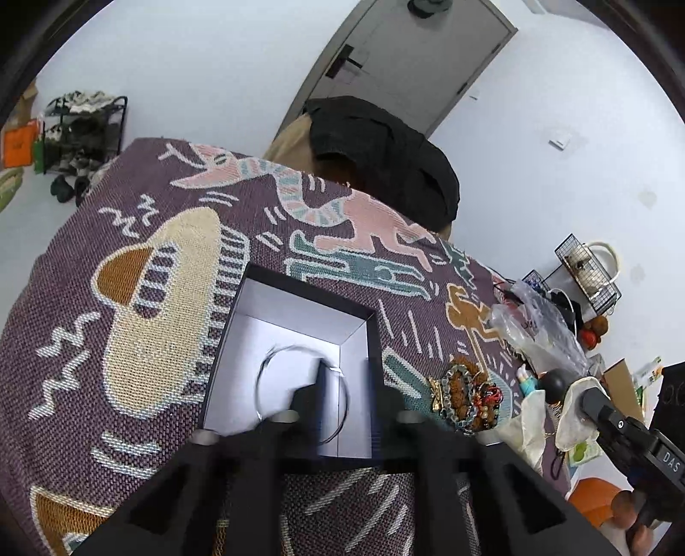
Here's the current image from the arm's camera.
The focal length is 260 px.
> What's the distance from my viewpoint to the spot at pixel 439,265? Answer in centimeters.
48.4
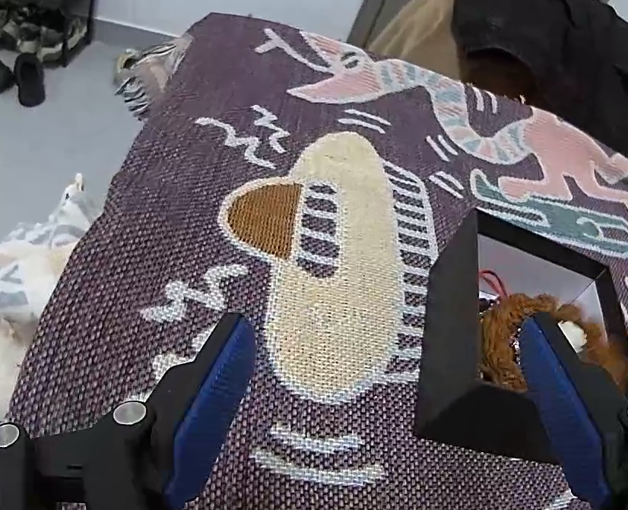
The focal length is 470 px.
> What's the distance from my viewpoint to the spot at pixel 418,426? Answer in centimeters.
21.4
